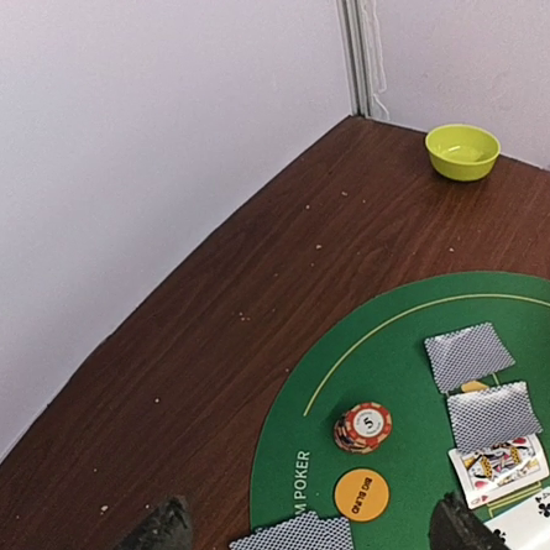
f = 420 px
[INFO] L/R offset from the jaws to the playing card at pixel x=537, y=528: right: 20 cm
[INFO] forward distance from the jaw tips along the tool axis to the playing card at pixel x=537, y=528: 12 cm
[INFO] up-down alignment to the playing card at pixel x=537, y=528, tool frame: down: 21 cm
